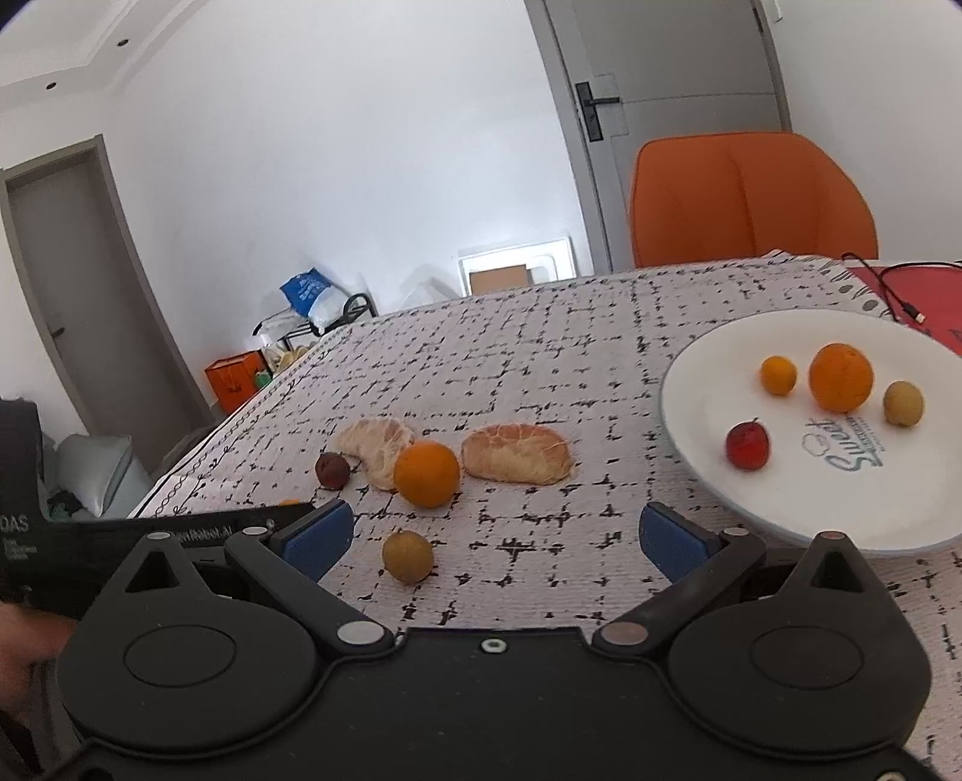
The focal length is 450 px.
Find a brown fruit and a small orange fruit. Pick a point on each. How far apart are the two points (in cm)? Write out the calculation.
Brown fruit: pixel (409, 554), depth ≈ 19.8 cm
Small orange fruit: pixel (840, 372), depth ≈ 19.2 cm
Offset across the image ≈ 24.5 cm
Depth offset = 19.8 - 19.2 = 0.6 cm
Distance = √(offset across the image² + depth offset²) = √(24.5² + 0.6²) = 24.5 cm
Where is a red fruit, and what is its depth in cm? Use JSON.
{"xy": [746, 443], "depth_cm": 19.2}
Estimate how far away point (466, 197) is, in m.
1.654
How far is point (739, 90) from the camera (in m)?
1.158
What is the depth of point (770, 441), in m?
0.192
